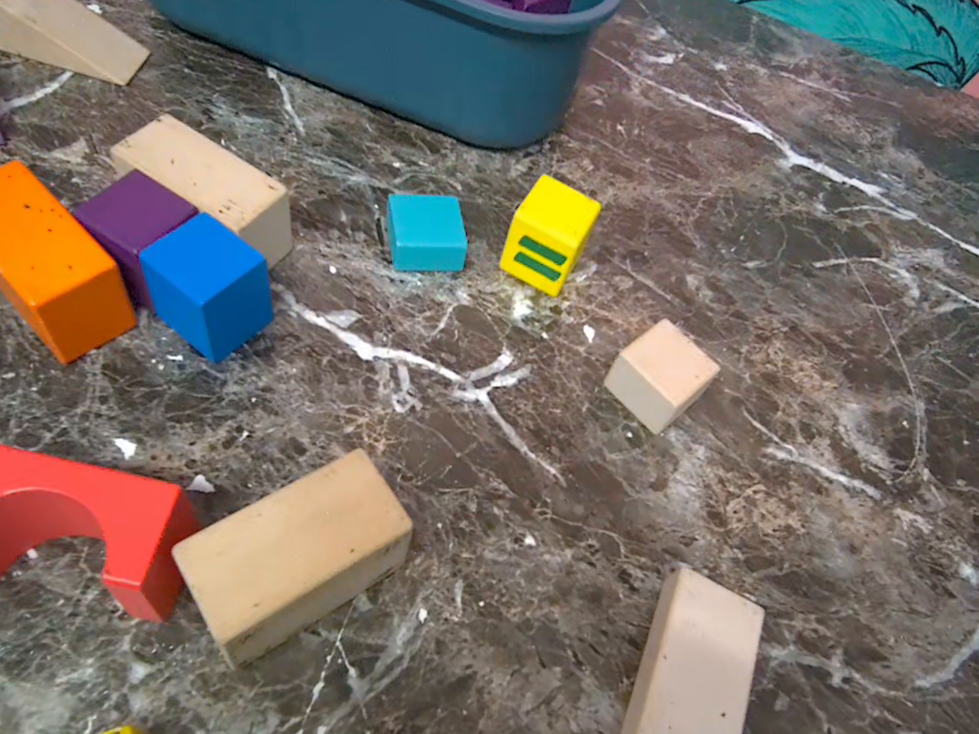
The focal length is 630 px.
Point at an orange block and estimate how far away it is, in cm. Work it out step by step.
Pixel: (36, 250)
Opposite edges: (0, 290), (79, 224)
Size in pixels = √((79 - 0)² + (290 - 224)²) = 103 px
Real size ≈ 3.2 cm
Depth = focal length · real size / size in pixels = 630 · 3.2 / 103 = 19.6 cm
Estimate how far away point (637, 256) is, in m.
0.295
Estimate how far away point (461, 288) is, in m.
0.267
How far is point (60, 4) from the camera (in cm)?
28.6
